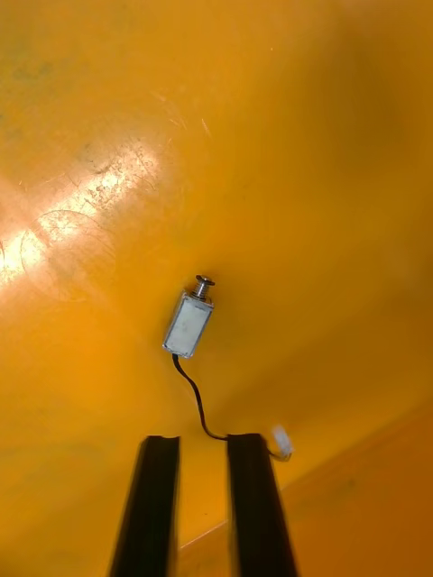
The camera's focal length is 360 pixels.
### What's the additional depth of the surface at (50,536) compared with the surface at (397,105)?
48 millimetres

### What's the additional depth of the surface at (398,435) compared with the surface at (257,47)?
40 millimetres

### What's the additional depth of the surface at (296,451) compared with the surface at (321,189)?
32 millimetres

